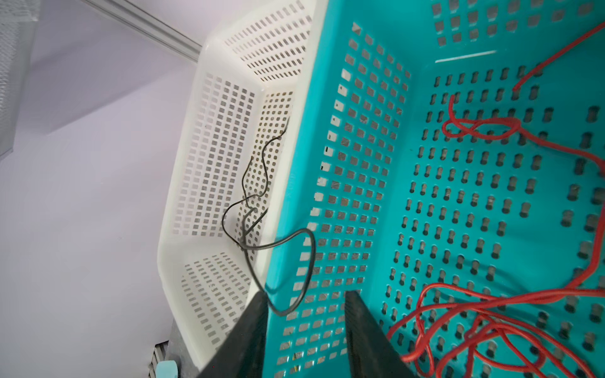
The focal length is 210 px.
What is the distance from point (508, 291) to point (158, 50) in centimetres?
65.9

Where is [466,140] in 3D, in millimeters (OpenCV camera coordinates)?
(126, -30, 167)

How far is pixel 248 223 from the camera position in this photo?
0.351 meters

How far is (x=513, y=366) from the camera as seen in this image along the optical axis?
13.1 cm

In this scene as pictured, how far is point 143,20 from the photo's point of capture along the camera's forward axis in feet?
1.407

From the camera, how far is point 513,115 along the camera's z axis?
0.153m

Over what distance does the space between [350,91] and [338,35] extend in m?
0.035

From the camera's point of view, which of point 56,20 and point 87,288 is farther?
point 87,288

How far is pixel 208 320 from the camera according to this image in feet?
0.783

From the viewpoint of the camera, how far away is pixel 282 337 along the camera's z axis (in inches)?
5.99

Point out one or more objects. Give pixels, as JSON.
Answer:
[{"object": "black cable", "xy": [314, 258]}]

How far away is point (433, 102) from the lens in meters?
0.190

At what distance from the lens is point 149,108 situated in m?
0.477

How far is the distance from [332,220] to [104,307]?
2.047ft

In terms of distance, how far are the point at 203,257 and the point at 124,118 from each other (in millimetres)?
341

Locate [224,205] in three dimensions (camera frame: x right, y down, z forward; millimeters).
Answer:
(-144, 40, 377)

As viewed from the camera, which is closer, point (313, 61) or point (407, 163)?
point (313, 61)

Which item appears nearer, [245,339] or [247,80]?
[245,339]
